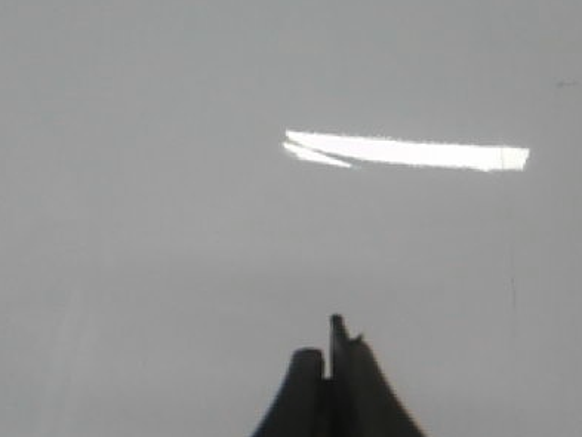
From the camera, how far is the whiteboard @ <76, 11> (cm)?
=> 35.5 cm
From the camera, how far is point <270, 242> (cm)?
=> 35.1 cm
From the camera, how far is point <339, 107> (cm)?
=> 34.6 cm
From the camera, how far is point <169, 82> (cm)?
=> 35.2 cm
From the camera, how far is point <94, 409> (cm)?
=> 36.1 cm
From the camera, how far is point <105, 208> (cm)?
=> 35.7 cm
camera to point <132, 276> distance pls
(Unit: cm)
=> 35.7 cm
